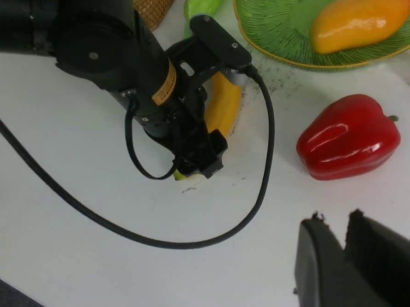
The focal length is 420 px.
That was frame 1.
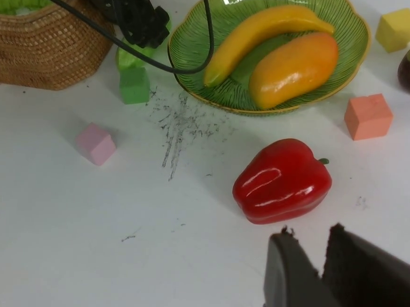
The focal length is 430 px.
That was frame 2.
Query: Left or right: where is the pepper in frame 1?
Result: right
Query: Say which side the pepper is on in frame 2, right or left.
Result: right
